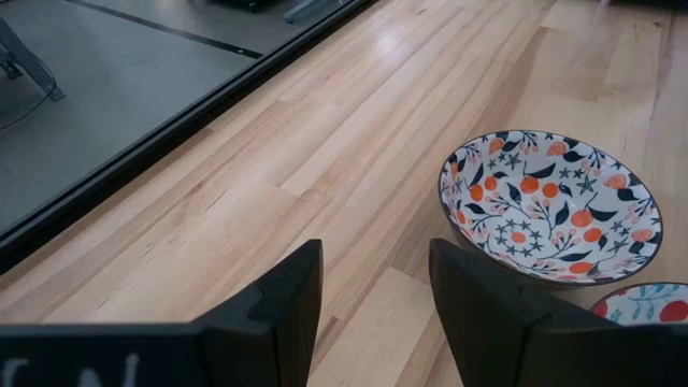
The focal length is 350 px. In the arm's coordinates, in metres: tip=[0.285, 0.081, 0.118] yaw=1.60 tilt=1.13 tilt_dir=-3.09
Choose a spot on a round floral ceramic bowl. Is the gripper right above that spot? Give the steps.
Round floral ceramic bowl: pixel (548, 204)
Where the gripper would land: (377, 385)
Error right in the picture ≈ 0.130 m
Error up in the picture ≈ 0.109 m
Picture right, in the arm's axes = (cos(yaw), sin(yaw)) = (cos(1.60), sin(1.60)) = (-0.029, 1.000)
Picture up, in the arm's axes = (-sin(yaw), cos(yaw)) = (-1.000, -0.029)
Move = error right × picture right + error up × picture up = 0.130 × (-0.029, 1.000) + 0.109 × (-1.000, -0.029) = (-0.113, 0.127) m
Target = tip + move = (0.285, 0.081) + (-0.113, 0.127) = (0.172, 0.208) m
Length of the move = √((-0.113)² + 0.127²) = 0.170 m
Lined up (within 0.02 m)? 0.170 ≥ 0.02, so no
